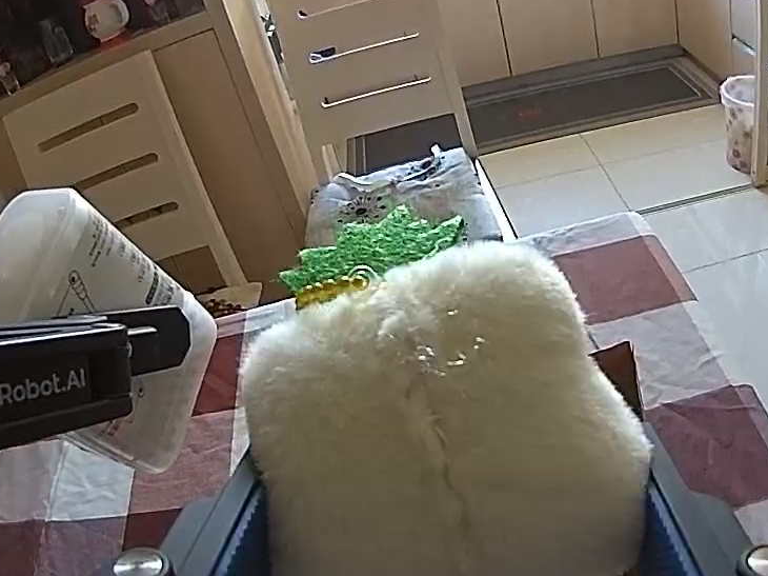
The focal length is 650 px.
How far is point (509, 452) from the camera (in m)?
0.097
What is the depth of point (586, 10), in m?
2.404
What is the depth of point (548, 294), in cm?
10.6
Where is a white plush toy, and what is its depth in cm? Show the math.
Position in the image: (440, 440)
Edges: (268, 498), (615, 389)
Span in the image = sqrt((615 - 268)**2 + (498 - 389)**2) = 364 px
Physical span ~ 5.9 cm
Depth = focal length * physical span / span in the image = 650 * 5.9 / 364 = 10.5 cm
